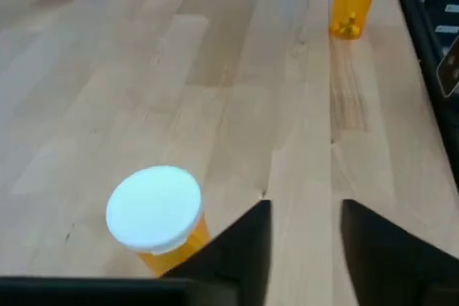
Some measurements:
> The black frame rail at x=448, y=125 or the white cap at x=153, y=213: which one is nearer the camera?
the white cap
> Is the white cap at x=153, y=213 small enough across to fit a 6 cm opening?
yes
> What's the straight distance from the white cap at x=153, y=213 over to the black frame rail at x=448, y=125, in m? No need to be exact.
0.25 m
